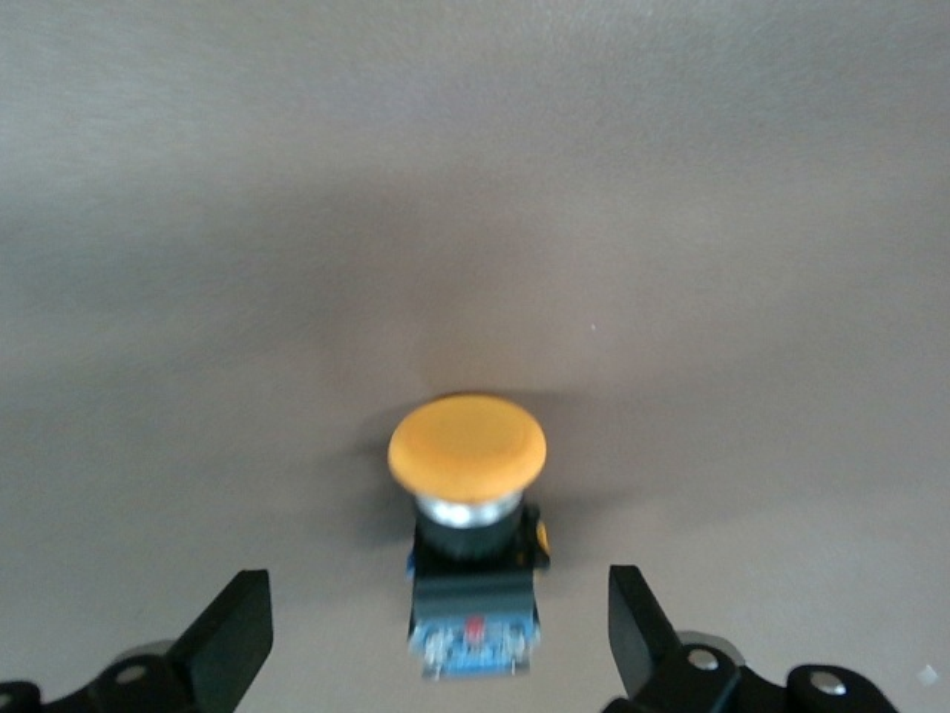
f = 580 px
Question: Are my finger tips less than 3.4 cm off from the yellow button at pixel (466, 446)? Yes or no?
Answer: no

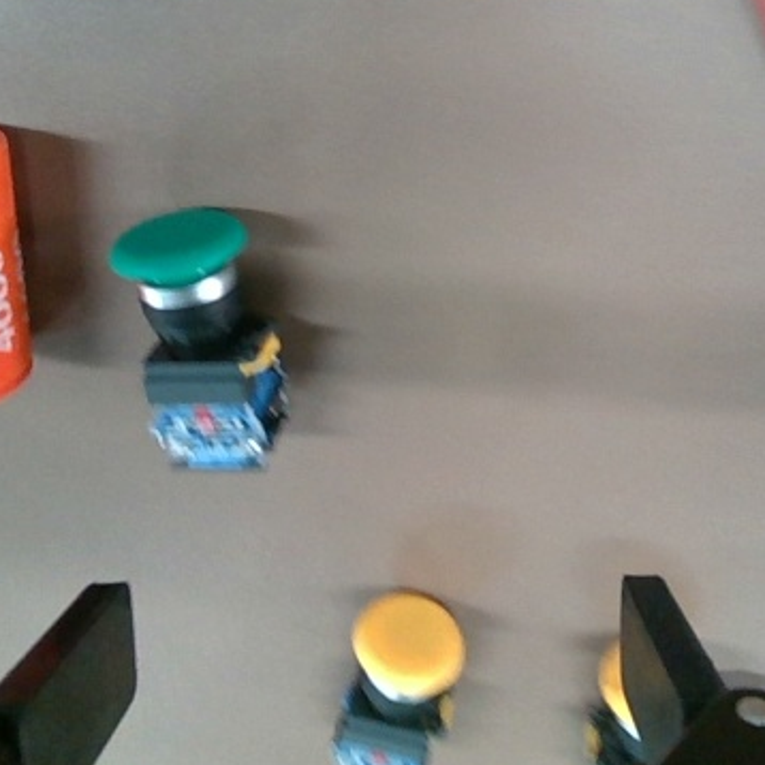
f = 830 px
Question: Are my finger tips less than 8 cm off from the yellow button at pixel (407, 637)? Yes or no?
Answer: no

